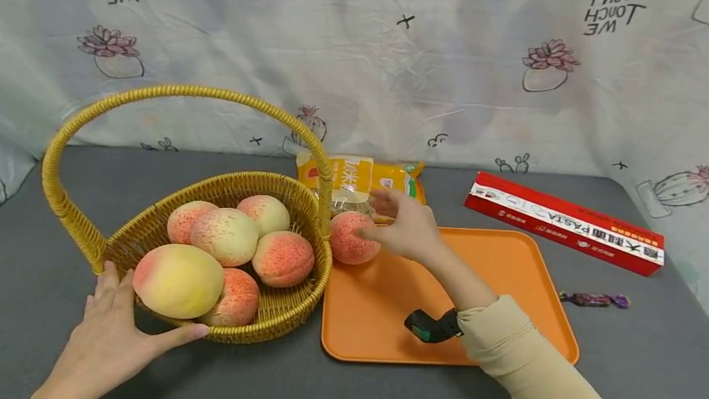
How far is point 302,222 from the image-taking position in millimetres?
544

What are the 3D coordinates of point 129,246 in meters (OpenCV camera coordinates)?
(-0.276, 0.065, 0.457)

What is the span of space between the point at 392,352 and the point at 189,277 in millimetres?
249

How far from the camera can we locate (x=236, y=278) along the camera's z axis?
407mm

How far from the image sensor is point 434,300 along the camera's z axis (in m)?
0.49

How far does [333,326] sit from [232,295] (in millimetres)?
130

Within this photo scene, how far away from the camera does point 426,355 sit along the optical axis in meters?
0.44

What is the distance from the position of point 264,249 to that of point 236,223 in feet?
0.15

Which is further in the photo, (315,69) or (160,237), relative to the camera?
(315,69)

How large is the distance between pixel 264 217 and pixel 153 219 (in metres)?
0.14

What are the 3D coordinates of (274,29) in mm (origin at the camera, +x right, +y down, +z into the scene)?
(-105, -246, 512)

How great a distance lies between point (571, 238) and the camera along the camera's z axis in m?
0.57

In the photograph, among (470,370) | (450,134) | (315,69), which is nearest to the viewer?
(470,370)

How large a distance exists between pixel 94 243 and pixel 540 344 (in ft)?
1.45

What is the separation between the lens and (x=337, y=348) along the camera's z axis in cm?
43.2

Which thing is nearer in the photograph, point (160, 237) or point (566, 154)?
point (160, 237)

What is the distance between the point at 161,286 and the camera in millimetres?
333

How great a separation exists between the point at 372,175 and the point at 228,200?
8.85 inches

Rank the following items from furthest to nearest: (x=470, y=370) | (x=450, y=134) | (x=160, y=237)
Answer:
1. (x=450, y=134)
2. (x=160, y=237)
3. (x=470, y=370)

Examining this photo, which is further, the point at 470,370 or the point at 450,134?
the point at 450,134

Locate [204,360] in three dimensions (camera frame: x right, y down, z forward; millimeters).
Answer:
(-170, 202, 415)

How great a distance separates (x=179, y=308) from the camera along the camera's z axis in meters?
0.34

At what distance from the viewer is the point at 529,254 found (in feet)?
1.81
